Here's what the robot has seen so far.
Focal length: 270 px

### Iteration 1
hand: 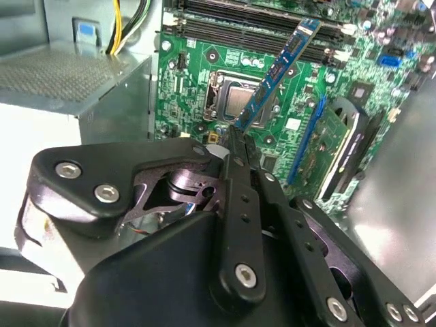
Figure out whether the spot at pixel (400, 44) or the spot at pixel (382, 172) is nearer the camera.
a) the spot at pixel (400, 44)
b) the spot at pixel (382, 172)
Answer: a) the spot at pixel (400, 44)
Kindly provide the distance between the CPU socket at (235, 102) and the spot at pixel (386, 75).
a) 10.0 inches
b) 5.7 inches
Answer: b) 5.7 inches
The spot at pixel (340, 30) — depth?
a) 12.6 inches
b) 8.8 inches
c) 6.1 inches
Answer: b) 8.8 inches

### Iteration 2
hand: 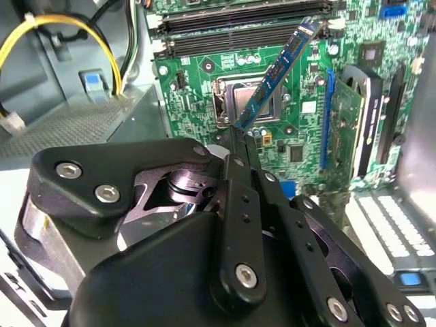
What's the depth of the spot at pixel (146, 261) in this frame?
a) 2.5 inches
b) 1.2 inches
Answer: a) 2.5 inches
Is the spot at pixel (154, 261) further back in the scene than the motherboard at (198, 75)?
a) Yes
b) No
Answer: b) No

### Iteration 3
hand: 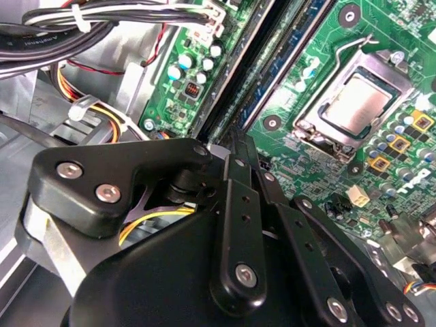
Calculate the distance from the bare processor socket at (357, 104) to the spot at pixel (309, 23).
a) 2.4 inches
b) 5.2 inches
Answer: a) 2.4 inches
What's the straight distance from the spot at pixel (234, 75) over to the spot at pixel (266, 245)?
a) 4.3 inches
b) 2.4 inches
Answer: a) 4.3 inches

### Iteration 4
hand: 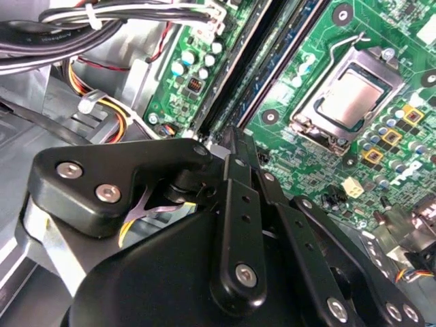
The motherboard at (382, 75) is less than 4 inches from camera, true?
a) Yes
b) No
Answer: b) No
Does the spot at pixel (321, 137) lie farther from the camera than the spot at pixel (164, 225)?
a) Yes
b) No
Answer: b) No
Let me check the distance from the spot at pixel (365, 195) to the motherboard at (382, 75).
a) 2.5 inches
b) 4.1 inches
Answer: b) 4.1 inches
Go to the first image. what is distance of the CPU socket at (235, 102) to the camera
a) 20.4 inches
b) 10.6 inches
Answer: b) 10.6 inches
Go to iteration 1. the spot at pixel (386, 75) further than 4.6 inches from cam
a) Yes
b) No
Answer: a) Yes
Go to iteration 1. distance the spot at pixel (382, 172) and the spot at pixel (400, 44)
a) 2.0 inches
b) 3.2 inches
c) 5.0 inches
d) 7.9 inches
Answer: c) 5.0 inches
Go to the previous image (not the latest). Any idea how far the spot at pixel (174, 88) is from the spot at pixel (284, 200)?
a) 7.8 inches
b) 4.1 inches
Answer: b) 4.1 inches
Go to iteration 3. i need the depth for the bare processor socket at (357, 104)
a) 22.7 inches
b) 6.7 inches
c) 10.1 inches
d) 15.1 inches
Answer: b) 6.7 inches
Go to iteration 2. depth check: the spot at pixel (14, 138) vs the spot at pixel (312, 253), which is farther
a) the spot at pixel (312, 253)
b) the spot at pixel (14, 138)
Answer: b) the spot at pixel (14, 138)
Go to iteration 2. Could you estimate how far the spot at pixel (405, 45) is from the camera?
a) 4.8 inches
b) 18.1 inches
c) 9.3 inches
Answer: c) 9.3 inches
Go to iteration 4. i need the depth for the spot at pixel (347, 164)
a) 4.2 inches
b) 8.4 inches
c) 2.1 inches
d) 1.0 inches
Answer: b) 8.4 inches
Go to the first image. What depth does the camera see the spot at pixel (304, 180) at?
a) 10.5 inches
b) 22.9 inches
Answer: a) 10.5 inches
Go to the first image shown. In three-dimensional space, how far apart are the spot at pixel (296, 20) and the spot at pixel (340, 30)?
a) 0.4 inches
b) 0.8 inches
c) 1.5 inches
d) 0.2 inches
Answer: c) 1.5 inches
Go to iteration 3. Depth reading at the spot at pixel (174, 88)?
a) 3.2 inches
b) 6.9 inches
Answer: b) 6.9 inches
